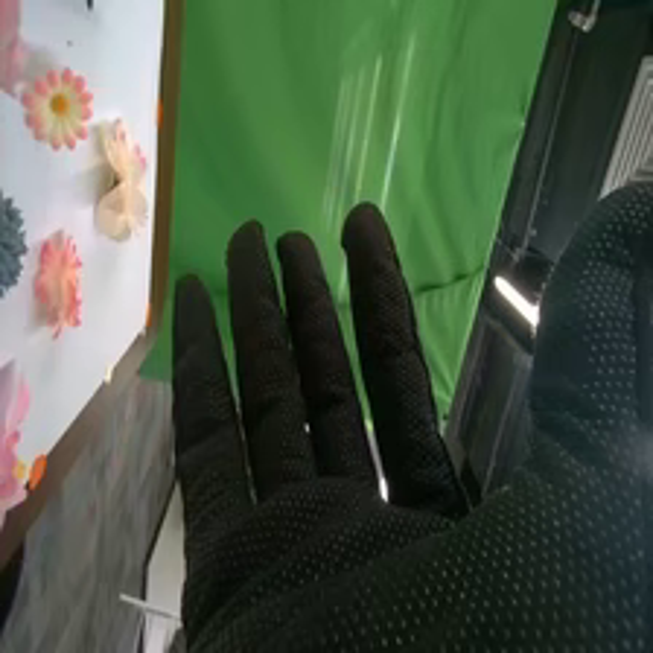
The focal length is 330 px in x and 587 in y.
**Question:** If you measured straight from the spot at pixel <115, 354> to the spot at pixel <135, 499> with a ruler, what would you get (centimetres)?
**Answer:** about 229.0 centimeters

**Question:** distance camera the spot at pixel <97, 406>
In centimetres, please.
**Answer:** about 35.5 centimeters

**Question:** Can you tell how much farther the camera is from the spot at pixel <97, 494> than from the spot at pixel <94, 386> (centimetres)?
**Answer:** about 139.1 centimeters

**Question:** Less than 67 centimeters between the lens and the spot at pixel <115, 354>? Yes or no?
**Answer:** yes

